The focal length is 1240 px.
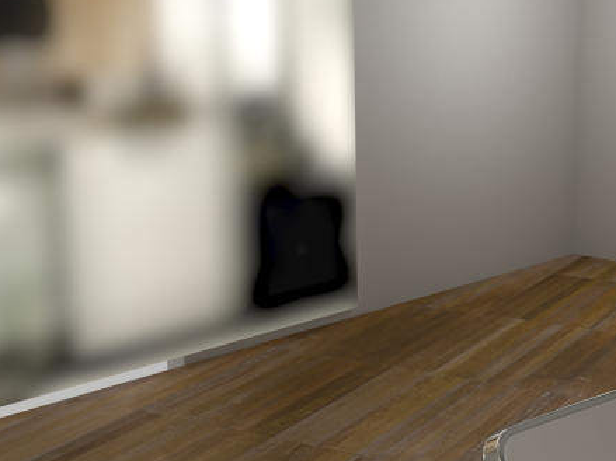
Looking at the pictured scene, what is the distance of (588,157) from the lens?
21.8ft

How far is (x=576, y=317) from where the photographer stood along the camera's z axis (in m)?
5.57

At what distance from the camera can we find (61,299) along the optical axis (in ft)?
15.0

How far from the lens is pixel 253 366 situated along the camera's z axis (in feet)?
16.4

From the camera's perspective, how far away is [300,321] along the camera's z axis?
5.42m

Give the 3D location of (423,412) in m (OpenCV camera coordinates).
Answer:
(0.41, 0.65, 4.41)

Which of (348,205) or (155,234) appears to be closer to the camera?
(155,234)

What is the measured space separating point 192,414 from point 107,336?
19.9 inches

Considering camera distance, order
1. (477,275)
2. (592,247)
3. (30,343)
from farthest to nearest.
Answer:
1. (592,247)
2. (477,275)
3. (30,343)

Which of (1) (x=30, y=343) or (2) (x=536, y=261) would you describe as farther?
(2) (x=536, y=261)

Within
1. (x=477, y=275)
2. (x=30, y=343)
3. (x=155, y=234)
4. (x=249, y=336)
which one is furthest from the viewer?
(x=477, y=275)

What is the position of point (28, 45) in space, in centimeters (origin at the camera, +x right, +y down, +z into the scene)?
(-96, -63, 434)

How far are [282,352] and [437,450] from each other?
4.08ft

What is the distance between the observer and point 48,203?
4.48 metres

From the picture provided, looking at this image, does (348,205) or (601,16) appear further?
(601,16)

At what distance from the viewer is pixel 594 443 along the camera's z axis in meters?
1.98

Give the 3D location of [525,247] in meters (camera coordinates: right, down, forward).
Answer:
(1.14, 0.09, 6.50)

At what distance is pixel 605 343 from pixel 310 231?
52.7 inches

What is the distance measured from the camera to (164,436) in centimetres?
425

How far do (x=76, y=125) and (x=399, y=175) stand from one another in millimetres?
1763

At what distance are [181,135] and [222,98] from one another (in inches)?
9.5

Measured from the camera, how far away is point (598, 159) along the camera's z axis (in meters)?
6.60

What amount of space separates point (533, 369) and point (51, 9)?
226 cm
